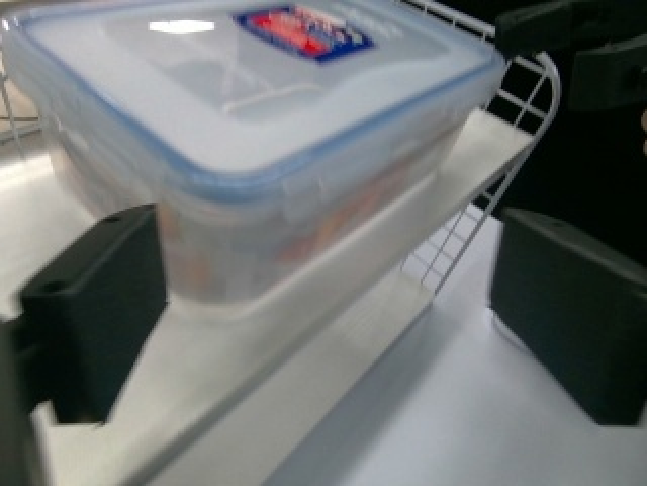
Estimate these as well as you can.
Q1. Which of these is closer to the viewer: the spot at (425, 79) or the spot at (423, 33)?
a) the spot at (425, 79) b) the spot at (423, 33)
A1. a)

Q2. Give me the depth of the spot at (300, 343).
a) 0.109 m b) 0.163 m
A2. b)

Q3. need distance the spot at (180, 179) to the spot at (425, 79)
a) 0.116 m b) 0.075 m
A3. a)

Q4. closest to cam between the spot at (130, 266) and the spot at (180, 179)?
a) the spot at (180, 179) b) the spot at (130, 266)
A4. b)

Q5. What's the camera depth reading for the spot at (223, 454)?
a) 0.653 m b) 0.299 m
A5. b)

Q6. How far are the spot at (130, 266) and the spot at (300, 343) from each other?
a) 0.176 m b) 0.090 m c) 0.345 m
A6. b)

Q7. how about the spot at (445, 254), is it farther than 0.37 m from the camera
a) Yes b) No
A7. a)

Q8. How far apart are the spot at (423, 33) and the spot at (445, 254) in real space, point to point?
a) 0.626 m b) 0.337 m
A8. b)

